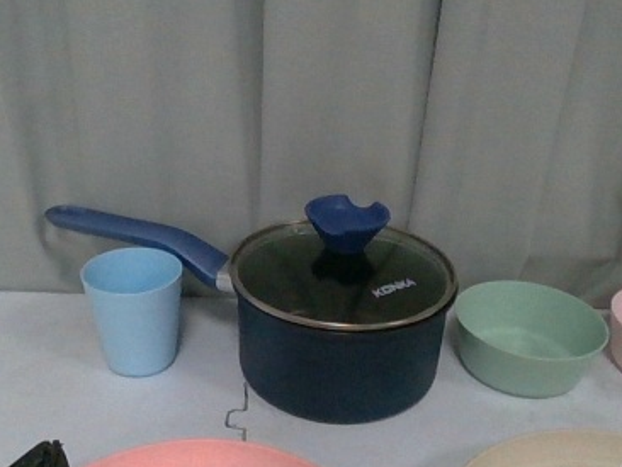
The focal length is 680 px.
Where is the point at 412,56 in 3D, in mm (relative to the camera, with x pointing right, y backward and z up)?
(75, -530, 131)

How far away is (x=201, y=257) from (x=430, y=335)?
0.194 metres

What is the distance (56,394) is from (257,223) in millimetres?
221

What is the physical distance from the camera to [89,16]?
1.641 feet

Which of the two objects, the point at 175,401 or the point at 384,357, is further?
the point at 175,401

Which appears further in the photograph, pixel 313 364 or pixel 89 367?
pixel 89 367

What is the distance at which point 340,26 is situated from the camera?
0.516 meters

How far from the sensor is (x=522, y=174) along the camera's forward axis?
57.6 cm

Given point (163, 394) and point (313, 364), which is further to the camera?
point (163, 394)

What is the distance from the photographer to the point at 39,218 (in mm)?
590

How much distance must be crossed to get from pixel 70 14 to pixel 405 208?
0.306 metres

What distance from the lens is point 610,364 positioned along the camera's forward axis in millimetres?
587

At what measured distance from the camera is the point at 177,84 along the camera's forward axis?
533 mm

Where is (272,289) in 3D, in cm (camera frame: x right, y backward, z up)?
(-2.8, -48.6, -4.1)

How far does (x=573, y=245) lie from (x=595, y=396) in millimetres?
147

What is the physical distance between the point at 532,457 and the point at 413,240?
194 mm

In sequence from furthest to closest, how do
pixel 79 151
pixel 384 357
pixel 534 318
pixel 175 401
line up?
1. pixel 534 318
2. pixel 79 151
3. pixel 175 401
4. pixel 384 357

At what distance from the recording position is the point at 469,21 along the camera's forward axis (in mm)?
510

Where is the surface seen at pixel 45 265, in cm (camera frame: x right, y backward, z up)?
(-24.8, -61.8, -3.0)

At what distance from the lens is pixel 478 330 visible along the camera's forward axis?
24.08 inches

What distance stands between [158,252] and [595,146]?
369 millimetres

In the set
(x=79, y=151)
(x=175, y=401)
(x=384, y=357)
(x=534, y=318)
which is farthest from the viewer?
(x=534, y=318)

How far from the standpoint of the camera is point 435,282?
1.648ft
